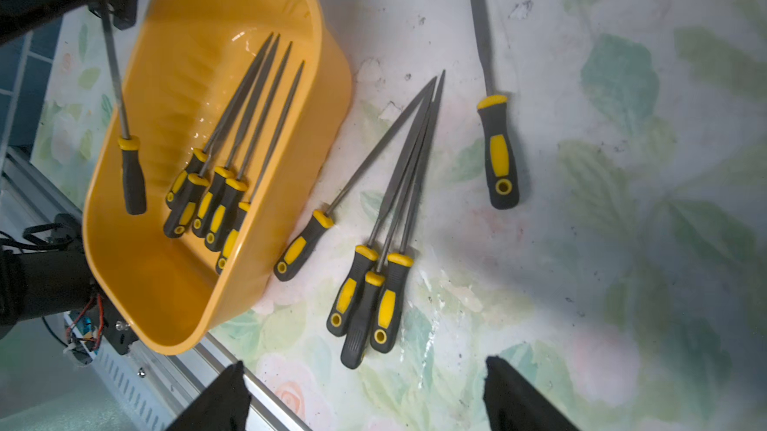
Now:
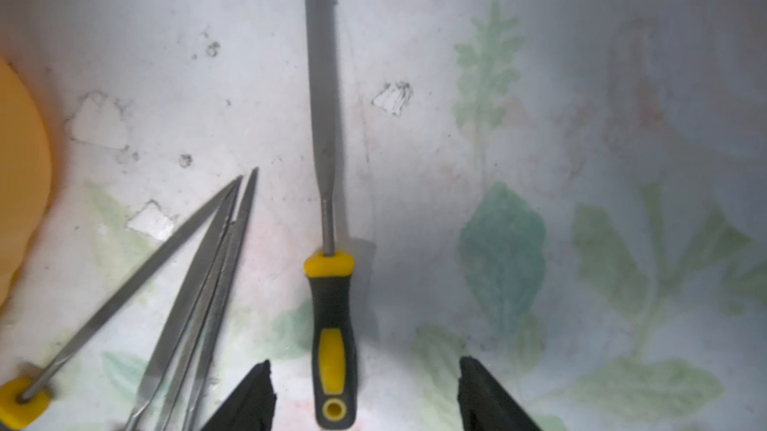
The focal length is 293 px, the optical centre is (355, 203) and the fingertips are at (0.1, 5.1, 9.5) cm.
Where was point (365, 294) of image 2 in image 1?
[516, 127]
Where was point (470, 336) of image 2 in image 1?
[603, 143]
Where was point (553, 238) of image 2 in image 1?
[659, 57]
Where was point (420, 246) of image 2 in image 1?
[551, 88]
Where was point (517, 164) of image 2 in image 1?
[615, 19]
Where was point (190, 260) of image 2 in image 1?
[409, 128]
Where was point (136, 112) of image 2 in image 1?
[385, 61]
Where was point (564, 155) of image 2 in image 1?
[652, 3]
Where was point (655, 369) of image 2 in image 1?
out of view
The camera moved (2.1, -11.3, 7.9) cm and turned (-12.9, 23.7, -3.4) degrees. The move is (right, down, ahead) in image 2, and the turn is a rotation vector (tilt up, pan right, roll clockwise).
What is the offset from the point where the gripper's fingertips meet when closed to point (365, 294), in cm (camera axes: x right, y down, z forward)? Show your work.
In image 1: (516, 127)
Lens distortion: small
Corrected for the turn = (516, 127) rotated by (12.9, -23.7, 3.4) degrees = (393, 72)
Shift in y = 72 - 294 = -222 px
Pixels from centre = 72 - 203 = -131 px
Depth = (focal length * move down - pixels from centre * move ahead) / shift = (293 * (-11.3) - (-131) * 7.9) / (-222) = (-3310.9 - (-1034.9)) / (-222) = -2276 / (-222) = 10.3 cm
Right of the camera ≈ 0.3 cm
Down from the camera ≈ 3.0 cm
Offset = (right, down, depth) - fingertips = (0.3, 3.0, 10.3) - (0.1, 5.1, 9.5) = (0.2, -2.1, 0.8) cm
If I closed now, would that point be between the fingertips? no
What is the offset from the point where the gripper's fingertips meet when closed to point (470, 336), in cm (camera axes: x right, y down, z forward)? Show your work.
In image 1: (603, 143)
Lens distortion: small
Corrected for the turn = (603, 143) rotated by (12.9, -23.7, 3.4) degrees = (454, 100)
Shift in y = 100 - 336 = -236 px
Pixels from centre = 100 - 203 = -103 px
Depth = (focal length * move down - pixels from centre * move ahead) / shift = (293 * (-11.3) - (-103) * 7.9) / (-236) = (-3310.9 - (-813.7)) / (-236) = -2497.2 / (-236) = 10.6 cm
Right of the camera ≈ 4.2 cm
Down from the camera ≈ 4.5 cm
Offset = (right, down, depth) - fingertips = (4.2, 4.5, 10.6) - (0.1, 5.1, 9.5) = (4.1, -0.6, 1.1) cm
If I closed now, would that point be between the fingertips? maybe
